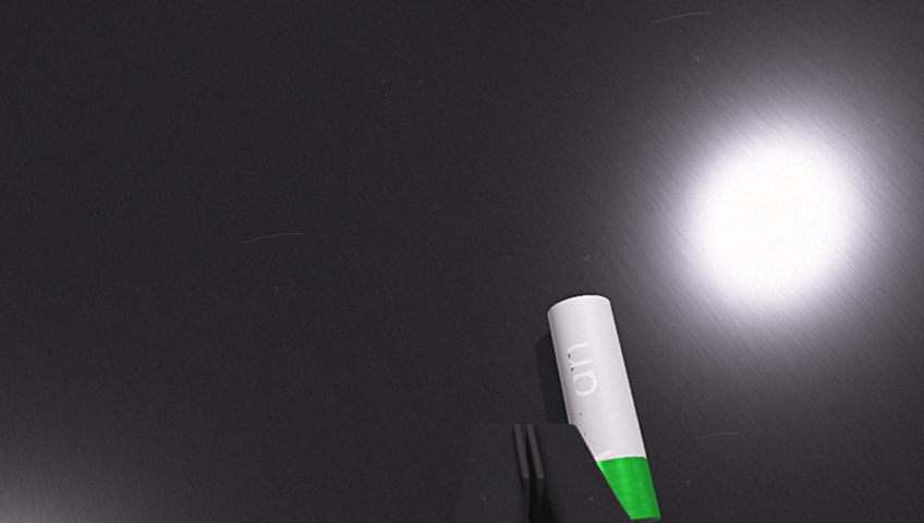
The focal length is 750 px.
how far ahead of the gripper tips is the battery along its axis
(in centimetres) Answer in JSON. Answer: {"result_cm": 9.9}
What advance is still needed to bring the fingertips level with point (59, 99) (centimetres)? Answer in JSON. Answer: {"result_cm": 23.3}
Distance and direction, both horizontal and vertical, from the gripper's aim to point (775, 293) (centimetres)? Answer in JSON. Use signs: + is right and up. Answer: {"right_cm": 9.6, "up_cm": 0.2}
find the forward offset of point (912, 467) from the fingertips along the gripper's pointing direction
(in centimetres) Answer in JSON. Answer: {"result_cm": 9.4}
Forward distance along the tool axis, fingertips to point (775, 293) (centimetres)? Answer in JSON. Answer: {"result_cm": 13.2}
Which side of the fingers is the battery on, and how far over (centimetres)? Answer in JSON. Count right as positive. Answer: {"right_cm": 3.2}
